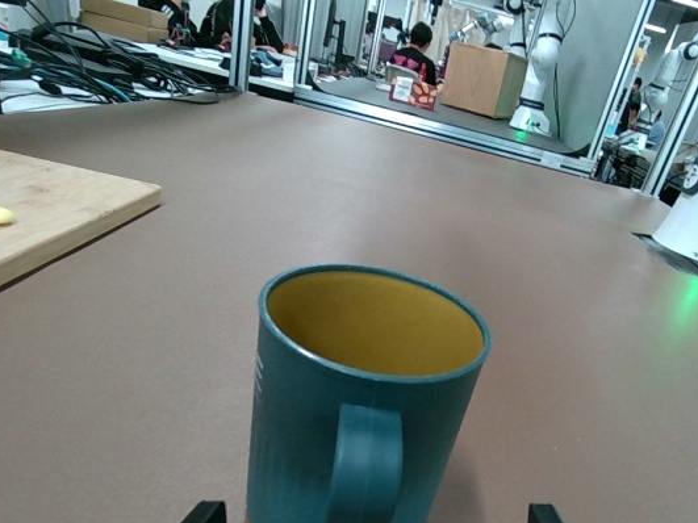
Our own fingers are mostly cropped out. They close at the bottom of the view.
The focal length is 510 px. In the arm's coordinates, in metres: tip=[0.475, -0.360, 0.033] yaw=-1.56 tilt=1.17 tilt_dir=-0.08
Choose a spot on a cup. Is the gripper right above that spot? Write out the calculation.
Cup: at (362, 419)
Where the gripper would land: (379, 513)
Gap right in the picture ~ -0.011 m
Gap up in the picture ~ -0.007 m (as if seen from straight overhead; perspective puts the point's pixel above the landing spot)
Picture right, in the arm's axes = (cos(yaw), sin(yaw)) = (cos(-1.56), sin(-1.56)) = (0.011, -1.000)
Picture up, in the arm's axes = (-sin(yaw), cos(yaw)) = (1.000, 0.011)
Move = gap right * picture right + gap up * picture up = -0.011 * (0.011, -1.000) + (-0.007) * (1.000, 0.011) = (-0.007, 0.011) m
New position = tip + move = (0.475, -0.360) + (-0.007, 0.011) = (0.468, -0.349) m
Distance to move = sqrt((-0.007)**2 + 0.011**2) = 0.013 m
Lined up (within 0.02 m)? 0.013 < 0.02, so yes
